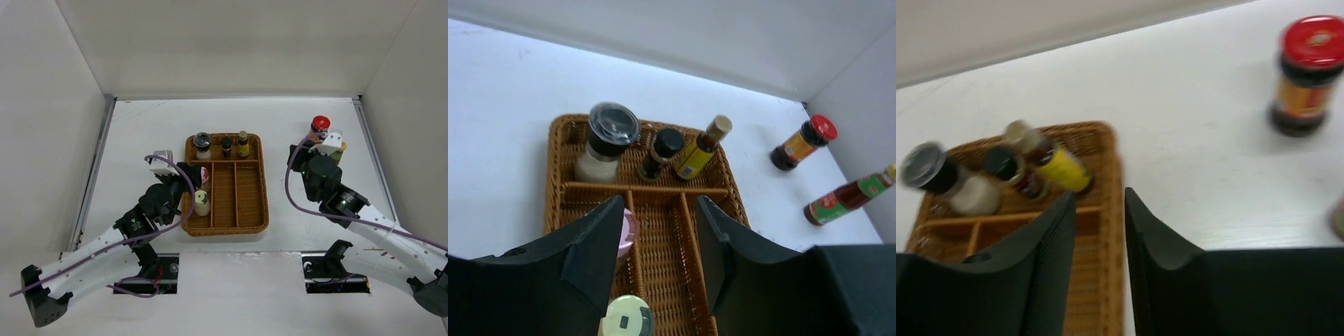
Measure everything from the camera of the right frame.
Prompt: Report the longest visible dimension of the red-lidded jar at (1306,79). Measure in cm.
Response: 13.6

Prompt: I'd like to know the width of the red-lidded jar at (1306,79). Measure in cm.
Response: 6.0

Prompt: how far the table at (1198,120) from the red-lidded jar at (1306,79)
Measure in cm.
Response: 16.2

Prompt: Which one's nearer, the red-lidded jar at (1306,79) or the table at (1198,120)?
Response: red-lidded jar

